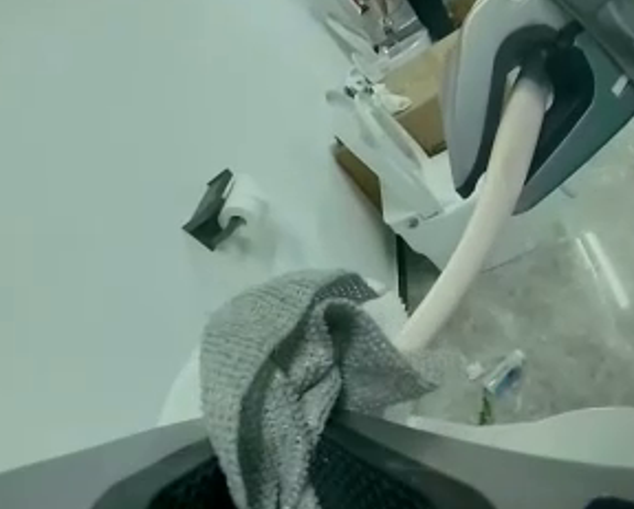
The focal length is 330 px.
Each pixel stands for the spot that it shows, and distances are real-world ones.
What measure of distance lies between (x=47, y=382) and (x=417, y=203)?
1.161 m

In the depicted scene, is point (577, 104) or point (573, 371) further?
point (573, 371)

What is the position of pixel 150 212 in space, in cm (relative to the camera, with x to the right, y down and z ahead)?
(-36.3, -9.2, 67.1)

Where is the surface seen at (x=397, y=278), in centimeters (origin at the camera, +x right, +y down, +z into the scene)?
(36.9, 11.1, 152.0)

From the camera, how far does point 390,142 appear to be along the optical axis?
111.8cm

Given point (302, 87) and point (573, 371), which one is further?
point (302, 87)

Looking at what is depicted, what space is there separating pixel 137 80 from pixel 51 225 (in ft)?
1.697

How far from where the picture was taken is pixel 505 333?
1.139 meters

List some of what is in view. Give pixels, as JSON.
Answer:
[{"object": "grey mesh cloth", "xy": [285, 404]}]

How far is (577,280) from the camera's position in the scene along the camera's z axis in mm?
1071

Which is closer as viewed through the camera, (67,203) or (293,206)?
(67,203)

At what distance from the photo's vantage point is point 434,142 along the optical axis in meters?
1.380

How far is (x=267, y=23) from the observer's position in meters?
1.626

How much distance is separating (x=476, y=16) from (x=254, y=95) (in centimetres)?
123.0

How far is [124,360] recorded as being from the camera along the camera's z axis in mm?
511

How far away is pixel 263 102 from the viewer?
1.235 meters

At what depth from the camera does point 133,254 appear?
0.604 meters

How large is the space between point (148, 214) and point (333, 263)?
66.4cm
